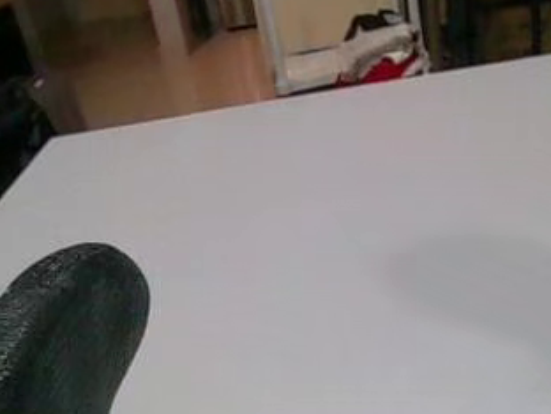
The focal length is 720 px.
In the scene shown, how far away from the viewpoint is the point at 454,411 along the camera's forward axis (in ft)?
0.93

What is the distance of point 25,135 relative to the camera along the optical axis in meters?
1.20

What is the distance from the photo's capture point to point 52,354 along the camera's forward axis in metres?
0.07

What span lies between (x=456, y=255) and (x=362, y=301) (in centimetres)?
6.1

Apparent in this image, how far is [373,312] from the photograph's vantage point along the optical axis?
358 millimetres

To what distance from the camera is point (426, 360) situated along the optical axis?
31.7cm

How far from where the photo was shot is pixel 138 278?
0.10m

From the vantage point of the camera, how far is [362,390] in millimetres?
309

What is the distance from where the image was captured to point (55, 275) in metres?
0.09

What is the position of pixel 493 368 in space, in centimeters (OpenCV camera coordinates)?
(9.3, 6.9, 30.1)

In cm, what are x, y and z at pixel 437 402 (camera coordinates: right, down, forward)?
(6.6, 8.0, 29.1)

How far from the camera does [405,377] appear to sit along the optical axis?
0.31 meters

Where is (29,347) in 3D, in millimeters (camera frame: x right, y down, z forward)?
(-24, 14, 71)
